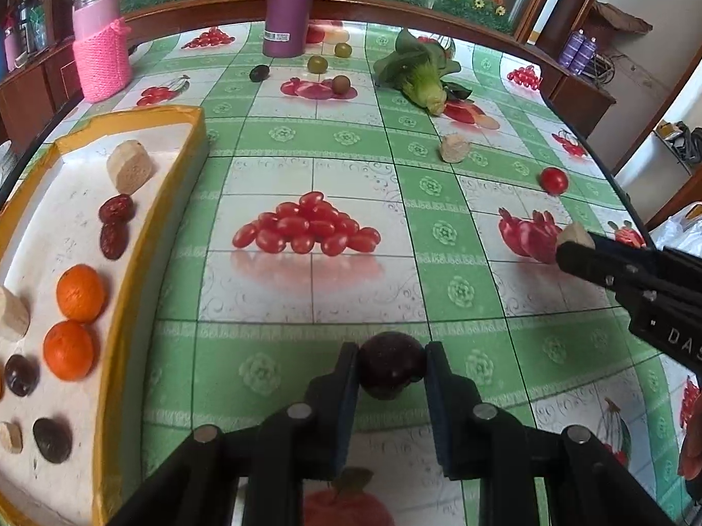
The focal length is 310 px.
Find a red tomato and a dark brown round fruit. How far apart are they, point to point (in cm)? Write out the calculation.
Red tomato: pixel (552, 177), depth ≈ 29.1 cm
Dark brown round fruit: pixel (390, 359), depth ≈ 11.1 cm
Difference in the image plane ≈ 21.6 cm
Depth difference = 29.1 - 11.1 = 18.0 cm
Distance = √(difference in the image plane² + depth difference²) = √(21.6² + 18.0²) = 28.1 cm
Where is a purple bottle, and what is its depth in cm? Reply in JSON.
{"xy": [578, 37], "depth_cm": 90.2}
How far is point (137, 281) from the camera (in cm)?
11.1
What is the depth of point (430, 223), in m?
0.229
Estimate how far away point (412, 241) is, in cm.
21.6
